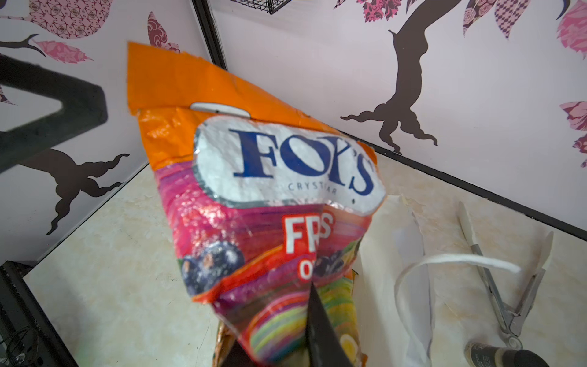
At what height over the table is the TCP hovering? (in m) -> 0.355 m
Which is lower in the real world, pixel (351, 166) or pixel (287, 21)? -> pixel (287, 21)
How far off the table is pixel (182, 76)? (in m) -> 0.421 m
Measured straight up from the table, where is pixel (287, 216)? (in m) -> 0.398 m
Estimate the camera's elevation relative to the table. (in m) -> 0.461 m
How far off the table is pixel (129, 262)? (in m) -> 0.000 m
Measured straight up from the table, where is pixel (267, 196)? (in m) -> 0.403 m
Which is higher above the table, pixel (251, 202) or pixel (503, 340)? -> pixel (251, 202)
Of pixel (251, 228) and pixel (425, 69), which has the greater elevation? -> pixel (251, 228)
